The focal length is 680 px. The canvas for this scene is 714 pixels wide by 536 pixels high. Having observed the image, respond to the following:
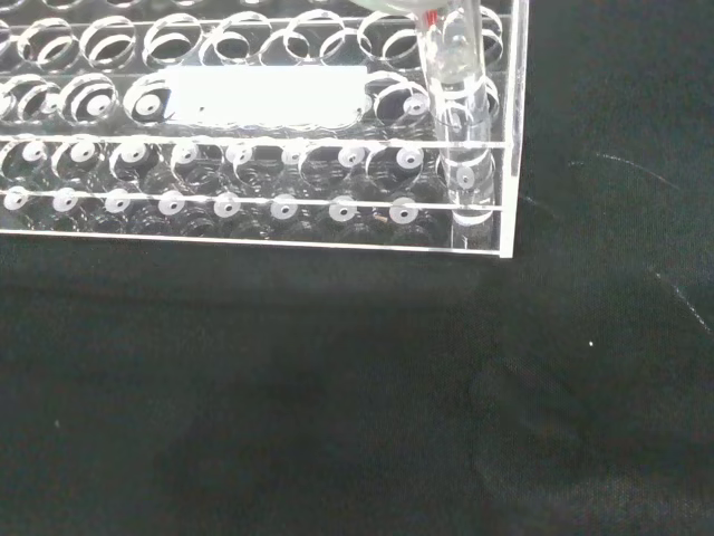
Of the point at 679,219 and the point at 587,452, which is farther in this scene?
the point at 679,219

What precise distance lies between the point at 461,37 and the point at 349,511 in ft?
0.484

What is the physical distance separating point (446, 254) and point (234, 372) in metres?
0.088

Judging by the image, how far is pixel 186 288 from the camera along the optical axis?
0.263m

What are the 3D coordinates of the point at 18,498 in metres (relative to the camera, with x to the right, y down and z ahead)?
(-0.118, 0.079, 0.237)

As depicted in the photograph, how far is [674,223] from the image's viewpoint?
0.798 ft

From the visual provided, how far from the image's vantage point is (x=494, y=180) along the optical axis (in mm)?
219

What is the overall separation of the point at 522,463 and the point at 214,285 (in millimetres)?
129

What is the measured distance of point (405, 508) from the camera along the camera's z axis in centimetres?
21.5

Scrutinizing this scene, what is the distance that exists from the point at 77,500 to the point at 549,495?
0.156 meters

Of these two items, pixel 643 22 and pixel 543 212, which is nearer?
pixel 543 212

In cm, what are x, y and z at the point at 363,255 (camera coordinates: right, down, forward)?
(0.1, -0.5, 25.7)

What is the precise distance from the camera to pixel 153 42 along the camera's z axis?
0.247 metres

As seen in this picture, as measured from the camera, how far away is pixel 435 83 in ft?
0.670

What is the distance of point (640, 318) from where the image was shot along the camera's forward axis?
0.230m

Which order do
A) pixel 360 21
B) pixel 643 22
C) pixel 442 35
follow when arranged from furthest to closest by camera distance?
1. pixel 643 22
2. pixel 360 21
3. pixel 442 35

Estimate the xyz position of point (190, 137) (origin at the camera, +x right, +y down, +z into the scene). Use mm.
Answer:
(-61, -47, 246)

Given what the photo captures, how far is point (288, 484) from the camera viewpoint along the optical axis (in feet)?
0.736

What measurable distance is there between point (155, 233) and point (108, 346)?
0.048 m

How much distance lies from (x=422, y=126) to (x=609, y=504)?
13.2 cm

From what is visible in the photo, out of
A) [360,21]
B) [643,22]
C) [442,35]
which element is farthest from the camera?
[643,22]

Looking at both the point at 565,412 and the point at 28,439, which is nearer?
the point at 565,412

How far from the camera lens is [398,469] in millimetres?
221
